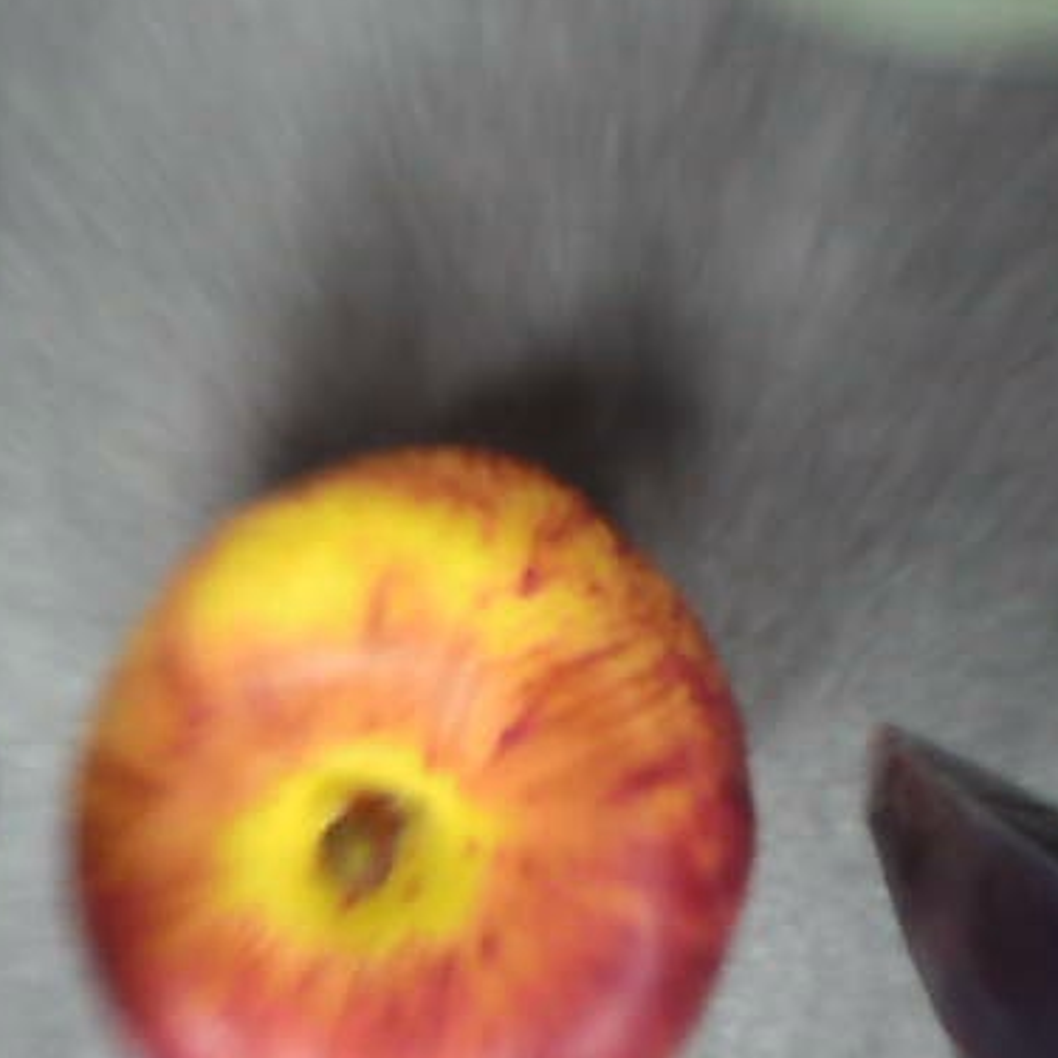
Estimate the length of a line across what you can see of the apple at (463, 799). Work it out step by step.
Physical span ≈ 6.4 cm
Edge pixels: (76, 865), (741, 753)
Apparent span = √((741 − 76)² + (865 − 753)²) = 674 px
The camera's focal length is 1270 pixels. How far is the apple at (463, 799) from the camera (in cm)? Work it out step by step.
Distance = focal length × physical span / apparent span = 1270 × 6.4 / 674 = 12.1 cm
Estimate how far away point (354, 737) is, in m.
0.114
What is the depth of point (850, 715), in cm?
17.6
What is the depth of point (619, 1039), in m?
0.114
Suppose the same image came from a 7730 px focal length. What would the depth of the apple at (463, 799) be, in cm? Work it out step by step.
Distance = focal length × physical span / apparent span = 7730 × 6.4 / 674 = 73.4 cm
